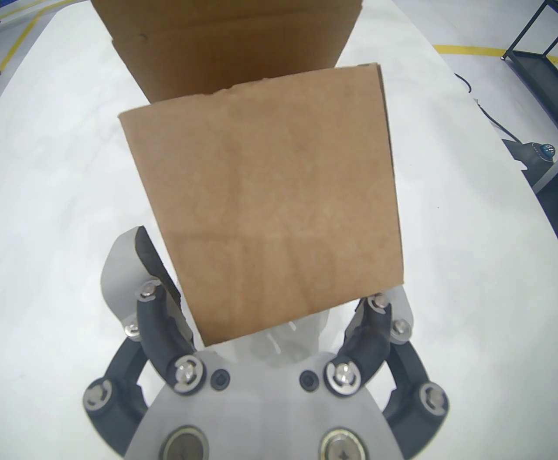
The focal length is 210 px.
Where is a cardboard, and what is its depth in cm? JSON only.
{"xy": [270, 187], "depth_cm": 6.4}
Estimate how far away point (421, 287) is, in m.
0.150
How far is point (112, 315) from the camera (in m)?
0.140
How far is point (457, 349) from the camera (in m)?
0.134
